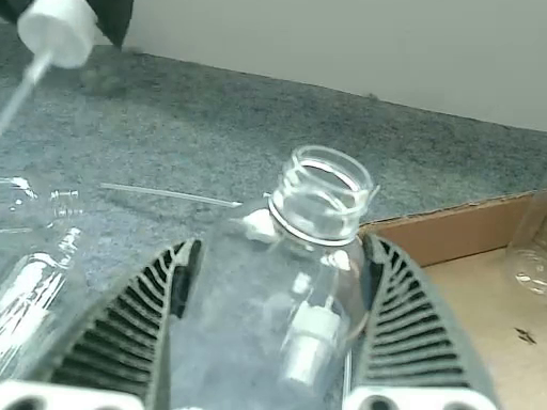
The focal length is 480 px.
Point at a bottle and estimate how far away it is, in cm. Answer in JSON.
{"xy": [271, 321], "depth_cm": 11.7}
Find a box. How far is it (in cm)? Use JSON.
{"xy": [537, 347], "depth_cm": 25.2}
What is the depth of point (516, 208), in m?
0.291
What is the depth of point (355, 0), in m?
0.426
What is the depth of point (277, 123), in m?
0.416
